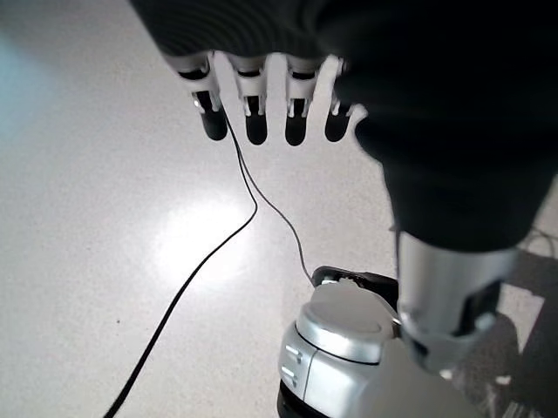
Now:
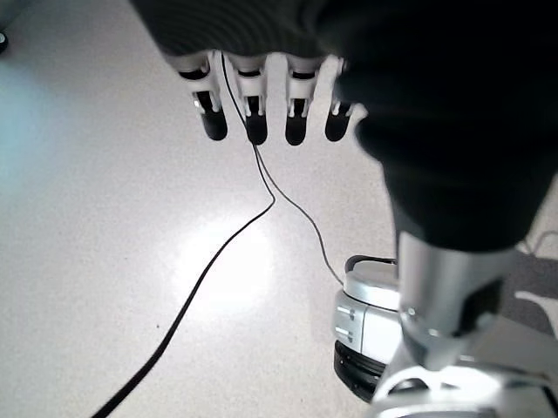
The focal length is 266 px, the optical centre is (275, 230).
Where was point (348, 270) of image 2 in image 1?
[314, 283]
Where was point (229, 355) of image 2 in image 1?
[189, 355]
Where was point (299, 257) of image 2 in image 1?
[267, 263]
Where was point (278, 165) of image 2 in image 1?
[255, 166]
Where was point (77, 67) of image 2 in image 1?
[48, 33]
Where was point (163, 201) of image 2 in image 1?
[132, 192]
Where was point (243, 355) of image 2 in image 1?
[203, 356]
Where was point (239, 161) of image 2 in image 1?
[215, 157]
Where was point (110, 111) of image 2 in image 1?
[81, 86]
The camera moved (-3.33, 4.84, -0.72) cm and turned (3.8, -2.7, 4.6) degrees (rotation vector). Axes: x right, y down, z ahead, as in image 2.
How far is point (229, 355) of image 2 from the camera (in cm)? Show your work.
In image 1: (189, 355)
Lens distortion: small
With the camera's turn undone = (189, 355) rotated by (-3.8, 2.7, -4.6) degrees = (211, 382)
Shift in y = 382 - 355 = 27 px
Pixels from centre = 382 - 230 = 152 px
Depth = (focal length · move down - pixels from centre · move ahead) / shift = (266 · 4.84 - 152 · (-0.72)) / 27 = (1287.44 - (-109.44)) / 27 = 1396.88 / 27 = 51.7 cm
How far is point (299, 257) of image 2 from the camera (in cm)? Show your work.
In image 1: (267, 263)
Lens distortion: small
With the camera's turn undone = (267, 263) rotated by (-3.8, 2.7, -4.6) degrees = (283, 281)
Shift in y = 281 - 257 = 24 px
Pixels from centre = 281 - 230 = 51 px
Depth = (focal length · move down - pixels from centre · move ahead) / shift = (266 · 4.84 - 51 · (-0.72)) / 24 = (1287.44 - (-36.72)) / 24 = 1324.16 / 24 = 55.2 cm
